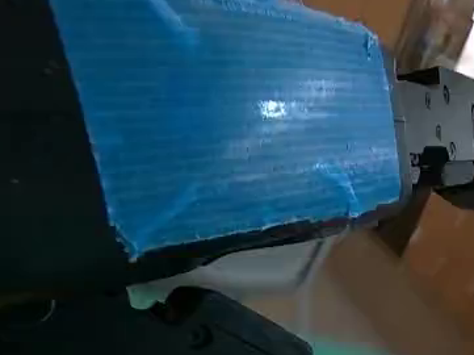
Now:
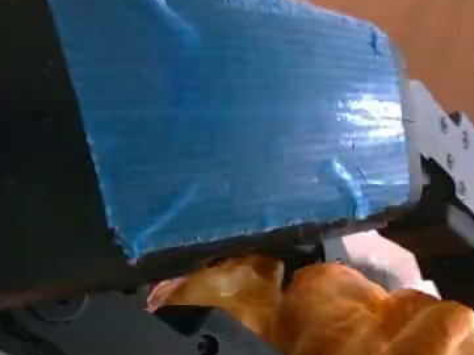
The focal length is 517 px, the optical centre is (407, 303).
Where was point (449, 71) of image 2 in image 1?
out of view
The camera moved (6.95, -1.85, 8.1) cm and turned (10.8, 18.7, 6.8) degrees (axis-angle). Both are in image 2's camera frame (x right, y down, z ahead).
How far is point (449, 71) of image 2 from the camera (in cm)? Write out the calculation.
Same point in image 1: out of view, so can't triangulate
Depth: about 214.3 cm
